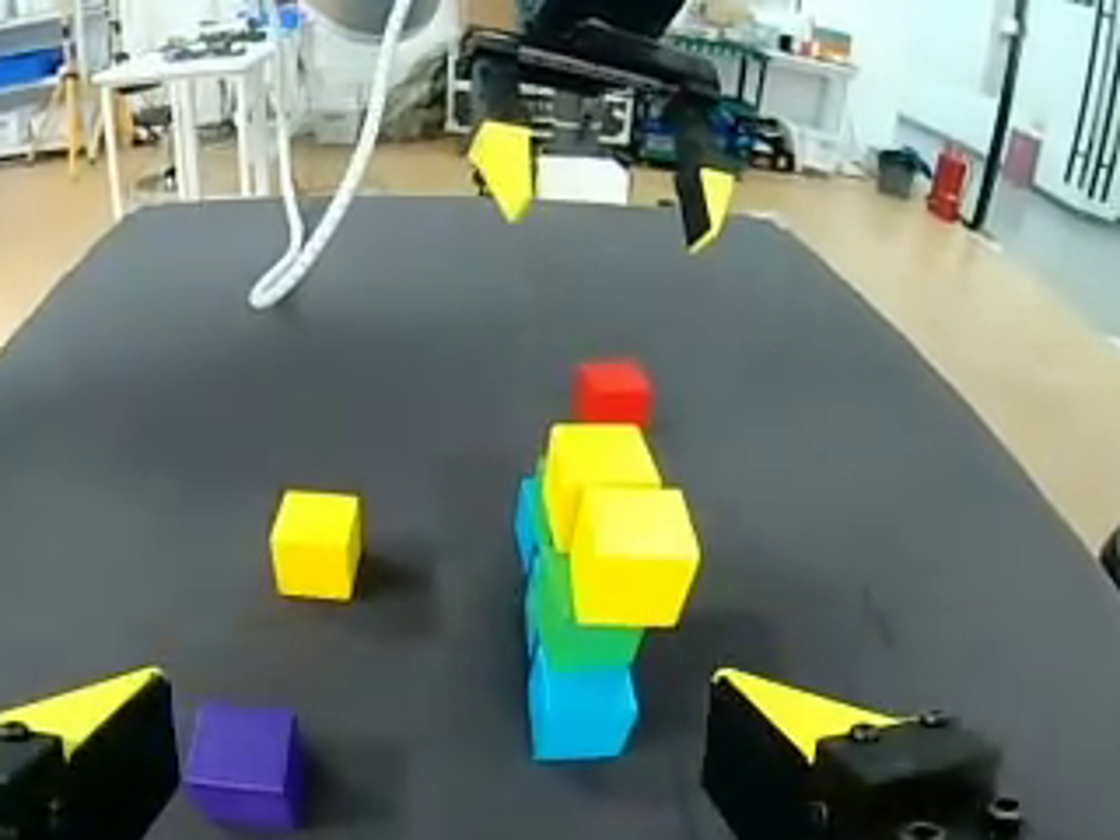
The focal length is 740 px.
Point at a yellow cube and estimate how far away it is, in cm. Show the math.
Location: (316, 526)
Edge pixels: (315, 491), (315, 596)
Apparent span = 596 − 491 = 105 px
Real span ≈ 4.2 cm
Depth = focal length × real span / apparent span = 740 × 4.2 / 105 = 29.6 cm
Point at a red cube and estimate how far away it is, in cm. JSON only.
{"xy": [610, 386], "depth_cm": 37.8}
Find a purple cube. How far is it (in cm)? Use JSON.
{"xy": [246, 754], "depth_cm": 19.5}
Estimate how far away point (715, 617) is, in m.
0.286
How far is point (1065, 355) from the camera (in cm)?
230.8
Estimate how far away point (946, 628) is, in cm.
27.6
